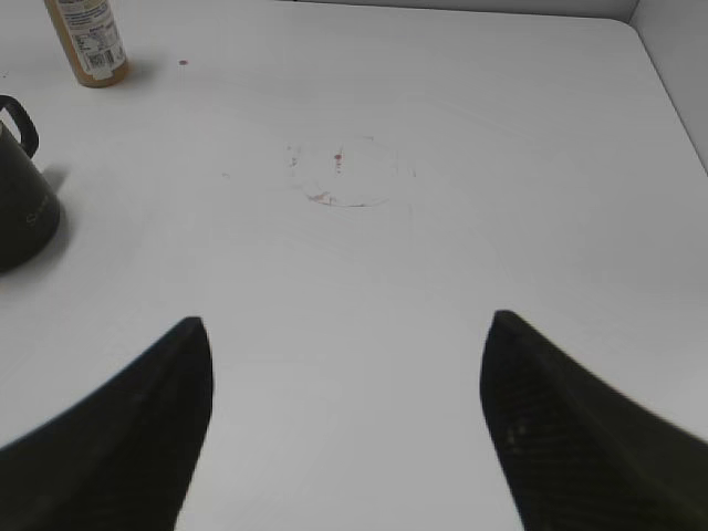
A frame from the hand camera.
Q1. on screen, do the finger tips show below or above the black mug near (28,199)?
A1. In the picture, the finger tips are below the black mug near (28,199).

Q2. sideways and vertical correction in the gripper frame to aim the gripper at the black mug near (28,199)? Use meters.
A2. To line the gripper up with the black mug near (28,199) in its own frame, it should move 0.213 m left and 0.052 m down.

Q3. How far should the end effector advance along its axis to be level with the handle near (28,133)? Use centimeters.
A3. Moving straight along its axis, the tool tip reaches the level of the handle near (28,133) after 33.3 cm.

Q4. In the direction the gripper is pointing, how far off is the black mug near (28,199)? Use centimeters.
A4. The along-axis distance from the fingertips to the black mug near (28,199) works out to 25.6 cm.

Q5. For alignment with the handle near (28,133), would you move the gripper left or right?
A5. In this image, the handle near (28,133) sits on the gripper's left.

